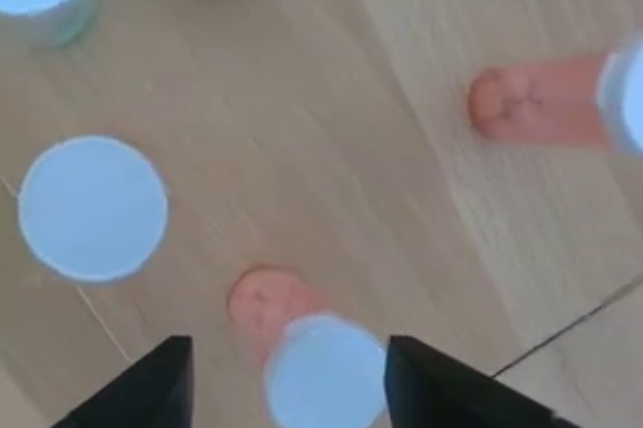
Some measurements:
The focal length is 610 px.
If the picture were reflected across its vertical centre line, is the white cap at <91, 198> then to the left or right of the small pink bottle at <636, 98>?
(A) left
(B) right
(B) right

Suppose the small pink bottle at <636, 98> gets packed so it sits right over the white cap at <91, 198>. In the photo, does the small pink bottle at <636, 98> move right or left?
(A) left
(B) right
(A) left

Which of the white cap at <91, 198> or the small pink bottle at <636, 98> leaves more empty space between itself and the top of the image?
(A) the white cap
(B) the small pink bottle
(A) the white cap

